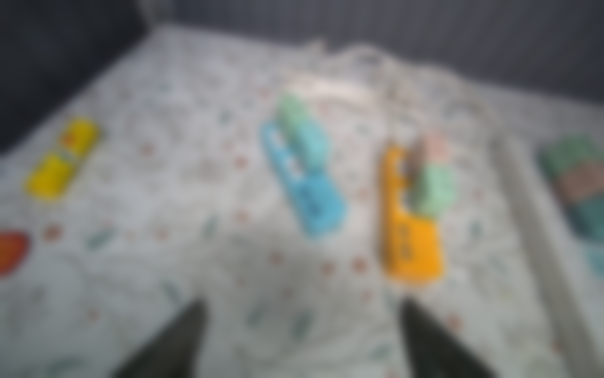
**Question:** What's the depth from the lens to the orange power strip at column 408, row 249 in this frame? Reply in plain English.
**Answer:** Roughly 22 cm from the viewpoint.

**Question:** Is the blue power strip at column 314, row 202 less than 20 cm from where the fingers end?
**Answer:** yes

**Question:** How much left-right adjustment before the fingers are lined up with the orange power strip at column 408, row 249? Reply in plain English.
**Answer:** From here, 11 cm right.

